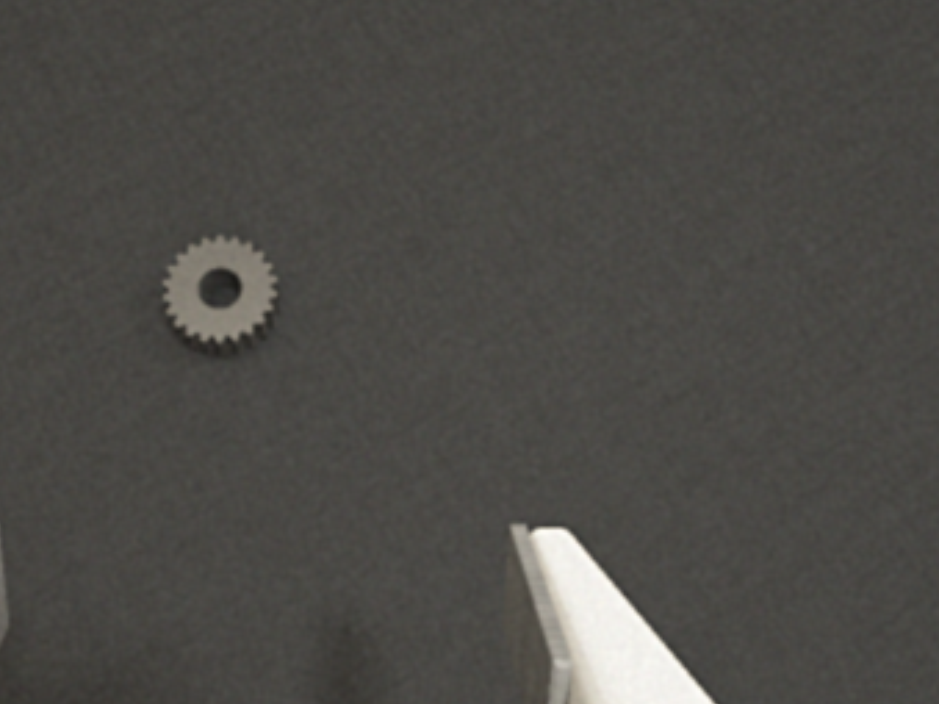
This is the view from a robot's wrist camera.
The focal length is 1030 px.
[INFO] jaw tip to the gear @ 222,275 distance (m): 0.180
